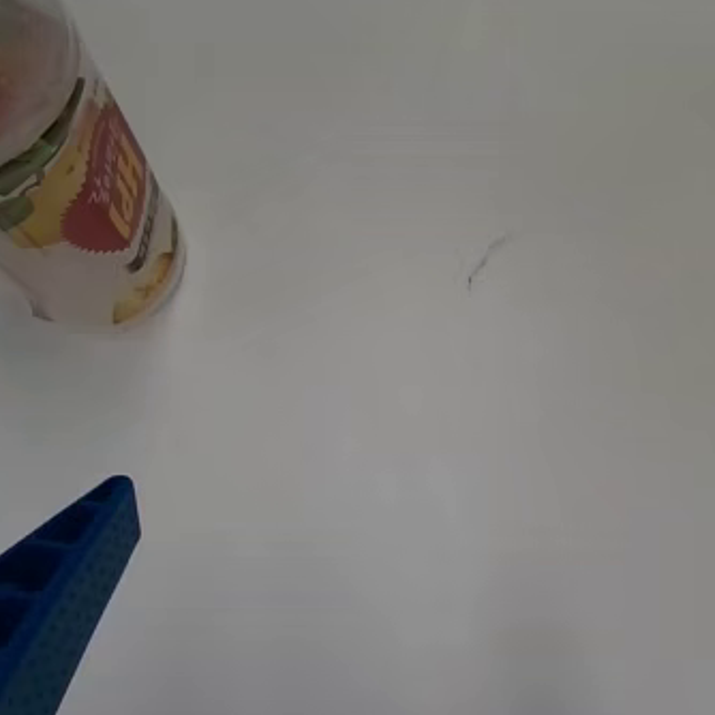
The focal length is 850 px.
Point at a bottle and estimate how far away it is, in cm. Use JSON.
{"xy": [35, 159], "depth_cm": 21.2}
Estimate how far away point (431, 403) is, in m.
0.33
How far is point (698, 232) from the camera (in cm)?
37.0
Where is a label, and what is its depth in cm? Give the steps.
Location: (80, 221)
Edge pixels: (16, 279), (145, 159)
Size in the image = sqrt((145 - 16)**2 + (279 - 159)**2) = 176 px
True size ~ 5.5 cm
Distance from the camera = focal length * true size / size in the image = 850 * 5.5 / 176 = 26.6 cm
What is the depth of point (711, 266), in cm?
36.5
